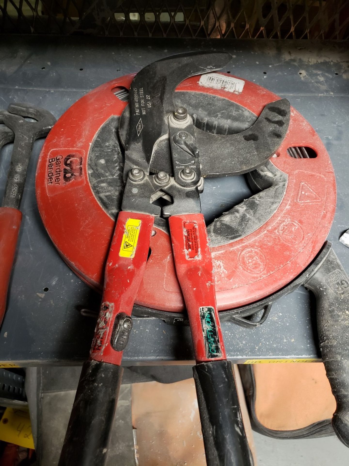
Operator: What is the depth value of the red plastic reel housing?
[a] 0.319 m [b] 0.475 m
Robot: b
Operator: depth of the curved cutting blade @ (160, 101)
[a] 0.274 m [b] 0.073 m [c] 0.142 m [d] 0.529 m
Robot: d
Operator: For this image, determine the depth of the red tool handle @ (197, 285).
[a] 0.941 m [b] 0.442 m [c] 2.002 m
Robot: b
Operator: Can you tell how far the red cutter handle @ (122, 284) is from the camera?
[a] 0.437 m [b] 0.893 m [c] 1.824 m
Robot: a
Operator: If you measured straight from the red plastic reel housing @ (233, 258) to the red tool handle @ (197, 285) with a ruler, what would you get?
[a] 0.014 m [b] 0.007 m [c] 0.027 m [d] 0.053 m
Robot: d
Operator: How far is pixel (278, 283) from me, looking through this camera?
[a] 0.469 m [b] 0.214 m [c] 0.097 m [d] 1.030 m
Robot: a
